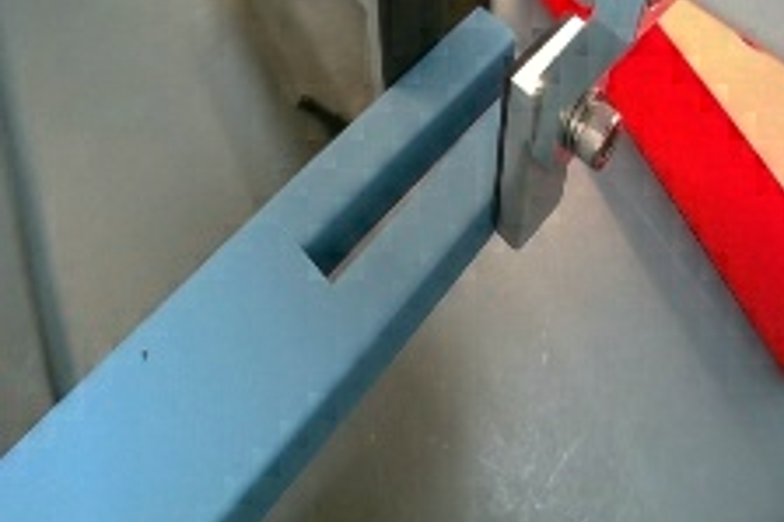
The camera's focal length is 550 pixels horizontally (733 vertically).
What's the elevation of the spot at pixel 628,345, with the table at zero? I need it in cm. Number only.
0.0

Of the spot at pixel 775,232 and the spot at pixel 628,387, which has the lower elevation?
spot at pixel 628,387

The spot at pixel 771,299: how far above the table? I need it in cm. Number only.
1.6

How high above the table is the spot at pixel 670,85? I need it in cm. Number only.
3.6

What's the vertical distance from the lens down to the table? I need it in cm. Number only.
20.6

